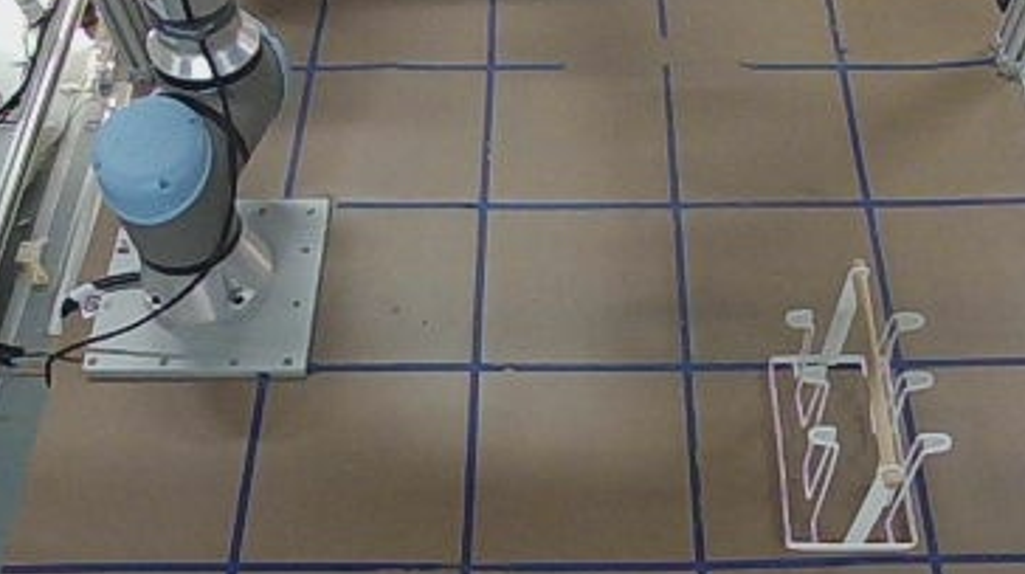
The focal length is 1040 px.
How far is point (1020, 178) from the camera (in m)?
1.31
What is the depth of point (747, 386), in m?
1.17
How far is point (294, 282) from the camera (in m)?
1.22
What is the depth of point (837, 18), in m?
1.47
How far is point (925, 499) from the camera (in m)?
1.09
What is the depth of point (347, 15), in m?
1.48
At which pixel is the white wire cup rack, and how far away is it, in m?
(846, 465), 1.114 m
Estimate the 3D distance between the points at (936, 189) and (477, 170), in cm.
58.2
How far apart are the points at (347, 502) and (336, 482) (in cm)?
2.9
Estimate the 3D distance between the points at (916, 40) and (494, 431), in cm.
83.7
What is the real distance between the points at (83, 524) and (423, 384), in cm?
38.5
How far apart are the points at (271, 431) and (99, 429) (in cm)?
19.1
